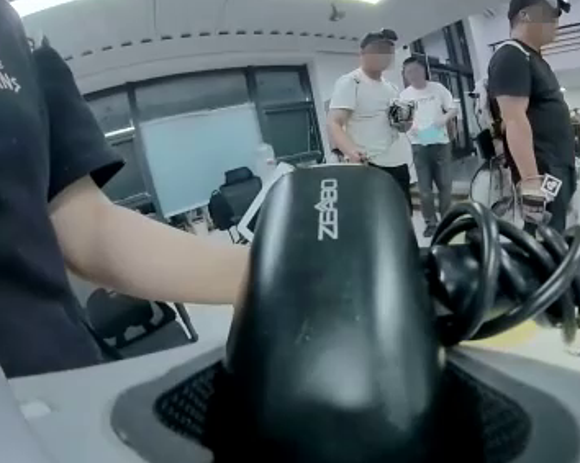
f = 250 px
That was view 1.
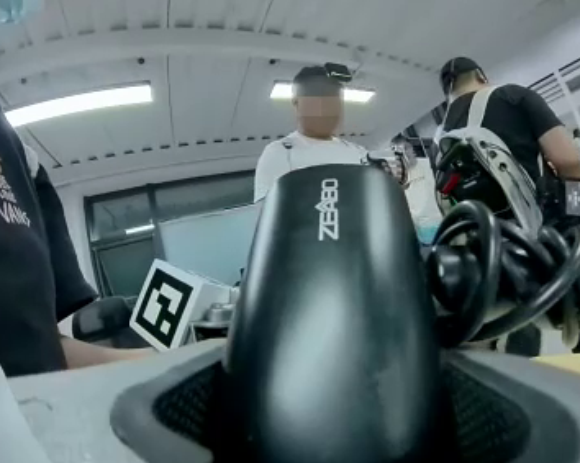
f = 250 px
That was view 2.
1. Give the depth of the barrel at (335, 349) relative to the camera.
~7 cm
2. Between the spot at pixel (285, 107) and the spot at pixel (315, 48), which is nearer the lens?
The spot at pixel (315, 48)
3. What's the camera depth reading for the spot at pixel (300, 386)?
~7 cm
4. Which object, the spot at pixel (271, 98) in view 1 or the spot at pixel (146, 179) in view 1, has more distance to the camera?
The spot at pixel (271, 98) in view 1
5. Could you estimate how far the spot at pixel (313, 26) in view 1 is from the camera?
~294 cm
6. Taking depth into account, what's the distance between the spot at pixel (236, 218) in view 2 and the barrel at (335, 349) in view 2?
~387 cm
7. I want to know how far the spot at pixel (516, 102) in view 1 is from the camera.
~62 cm
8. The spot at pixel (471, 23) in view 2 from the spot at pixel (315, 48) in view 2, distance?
~185 cm
